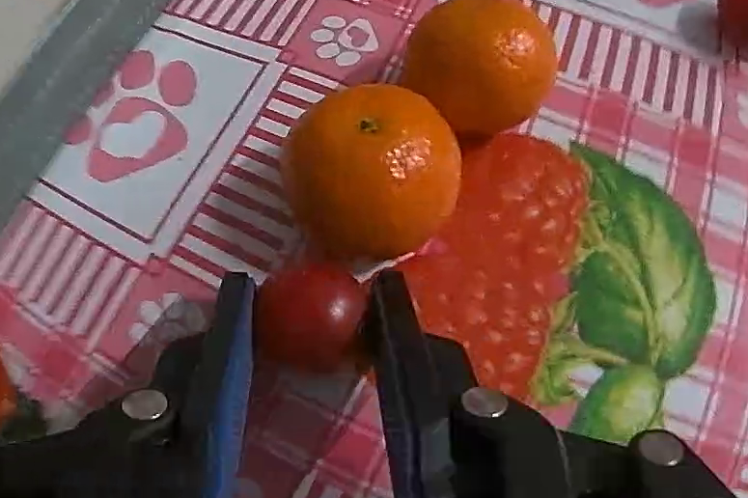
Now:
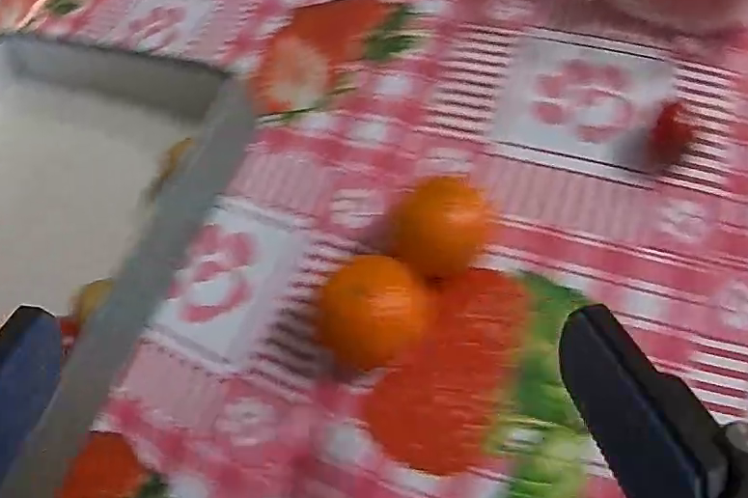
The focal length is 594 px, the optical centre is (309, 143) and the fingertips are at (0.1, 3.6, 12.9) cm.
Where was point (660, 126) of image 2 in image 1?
[727, 4]
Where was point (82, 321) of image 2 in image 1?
out of view
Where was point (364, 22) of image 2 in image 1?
out of view
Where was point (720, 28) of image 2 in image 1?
out of view
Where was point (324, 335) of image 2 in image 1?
[297, 203]
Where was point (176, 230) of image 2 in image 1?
[91, 45]
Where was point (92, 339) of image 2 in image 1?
out of view
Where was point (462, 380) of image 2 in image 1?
[504, 288]
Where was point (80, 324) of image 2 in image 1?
out of view
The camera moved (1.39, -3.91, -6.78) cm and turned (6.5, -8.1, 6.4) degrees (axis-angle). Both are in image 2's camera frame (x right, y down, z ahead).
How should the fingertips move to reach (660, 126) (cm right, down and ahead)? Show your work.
Same point in image 1: (727, 4)
Lens distortion: too large to triangulate
Depth ≈ 19.7 cm
Right of the camera ≈ 13.3 cm
Down from the camera ≈ -0.7 cm
Offset = (right, down, depth) - fingertips = (13.3, -0.7, 19.7) - (0.1, 3.6, 12.9) = (13.2, -4.3, 6.8) cm
Would closing now pinch that exact spot? no
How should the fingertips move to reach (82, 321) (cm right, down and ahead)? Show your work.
Same point in image 1: out of view, so can't triangulate
Depth ≈ 22.0 cm
Right of the camera ≈ -9.1 cm
Down from the camera ≈ 7.2 cm
Offset = (right, down, depth) - fingertips = (-9.1, 7.2, 22.0) - (0.1, 3.6, 12.9) = (-9.2, 3.6, 9.1) cm
Would closing now pinch that exact spot? no
